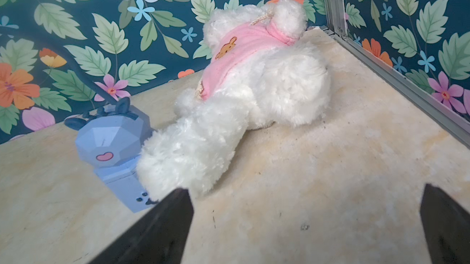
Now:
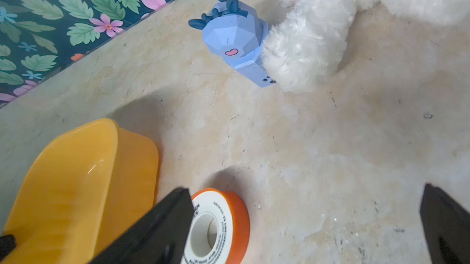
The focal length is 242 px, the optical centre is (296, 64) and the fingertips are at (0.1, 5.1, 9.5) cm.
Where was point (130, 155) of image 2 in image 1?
out of view
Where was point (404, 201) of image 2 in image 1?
out of view
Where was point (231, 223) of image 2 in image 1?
out of view
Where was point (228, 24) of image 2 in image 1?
[110, 124]
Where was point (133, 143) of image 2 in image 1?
out of view
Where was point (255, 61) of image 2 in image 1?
[131, 170]
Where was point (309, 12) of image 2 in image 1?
[198, 117]
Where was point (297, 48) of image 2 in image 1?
[175, 147]
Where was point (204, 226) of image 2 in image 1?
out of view
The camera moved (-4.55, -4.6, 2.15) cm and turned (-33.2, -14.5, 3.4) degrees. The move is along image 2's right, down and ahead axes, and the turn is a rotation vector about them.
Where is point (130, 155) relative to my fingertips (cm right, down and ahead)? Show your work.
Same point in image 1: out of view, so can't triangulate
Depth ≈ 26.8 cm
Right of the camera ≈ -18.5 cm
Down from the camera ≈ 9.5 cm
Offset = (right, down, depth) - fingertips = (-18.5, 9.5, 26.8) - (0.1, 5.1, 9.5) = (-18.6, 4.4, 17.3) cm
Would closing now pinch that exact spot? no
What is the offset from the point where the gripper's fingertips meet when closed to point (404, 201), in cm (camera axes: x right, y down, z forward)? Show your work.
Same point in image 1: out of view, so can't triangulate
Depth ≈ 19.0 cm
Right of the camera ≈ 8.5 cm
Down from the camera ≈ 10.1 cm
Offset = (right, down, depth) - fingertips = (8.5, 10.1, 19.0) - (0.1, 5.1, 9.5) = (8.4, 5.0, 9.5) cm
Would closing now pinch that exact spot? no
